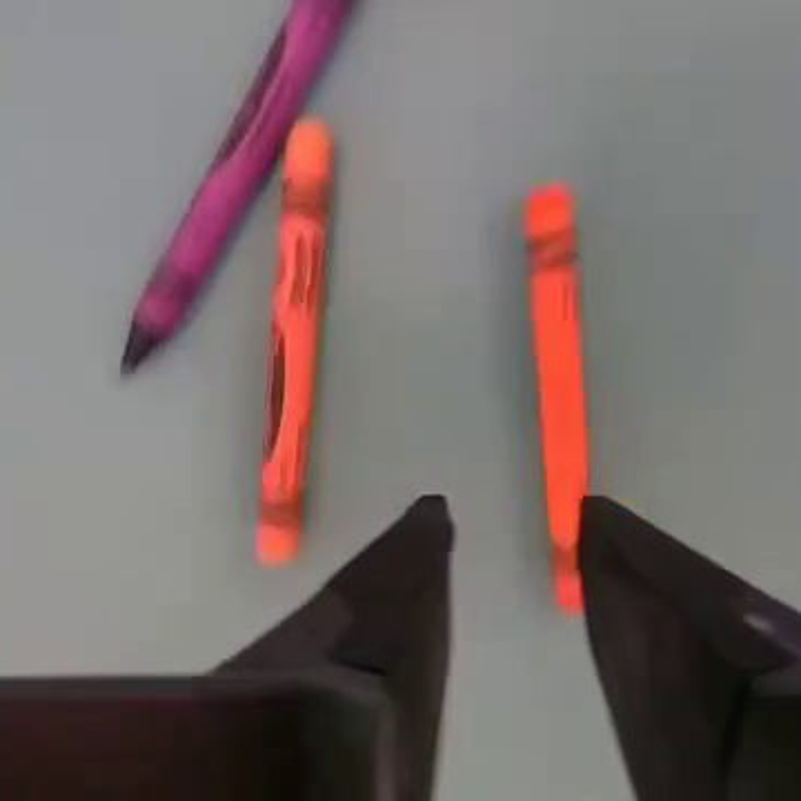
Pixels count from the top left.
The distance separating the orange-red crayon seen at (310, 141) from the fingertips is 9 cm.
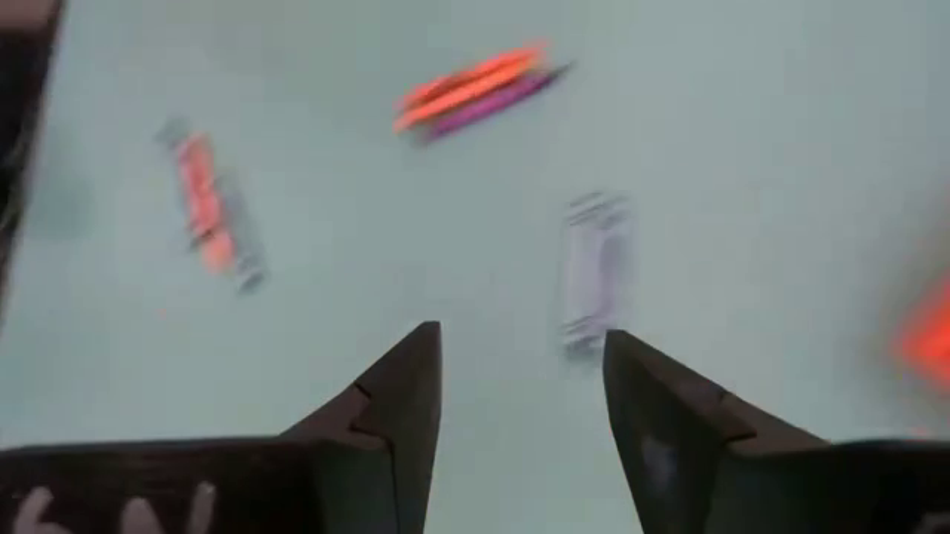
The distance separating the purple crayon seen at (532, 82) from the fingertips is 22 cm.
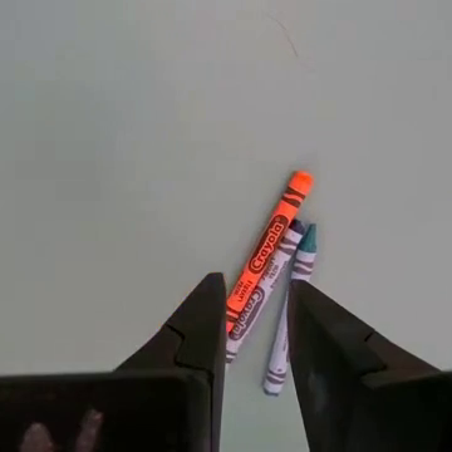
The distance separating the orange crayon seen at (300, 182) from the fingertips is 9 cm.
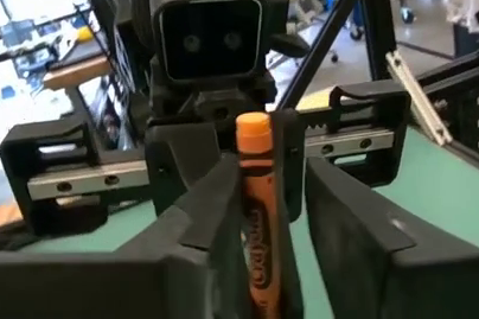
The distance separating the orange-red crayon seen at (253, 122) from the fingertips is 2 cm.
